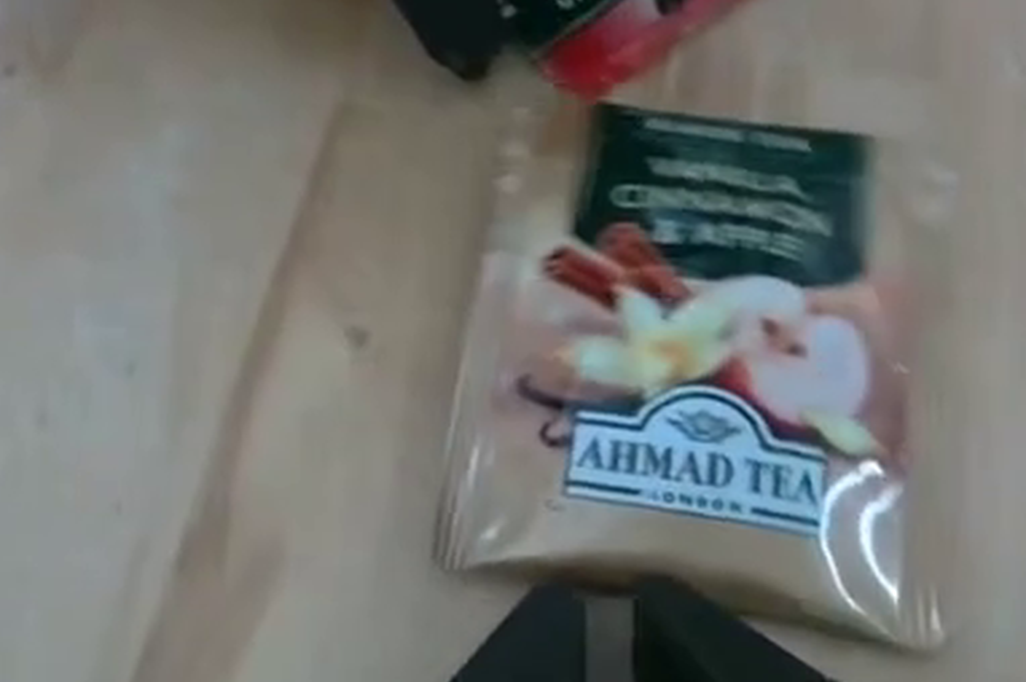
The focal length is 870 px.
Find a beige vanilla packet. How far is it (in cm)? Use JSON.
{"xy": [680, 409], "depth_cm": 11.9}
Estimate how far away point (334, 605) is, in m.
0.112
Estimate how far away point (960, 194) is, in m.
0.132
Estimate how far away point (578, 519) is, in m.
0.115
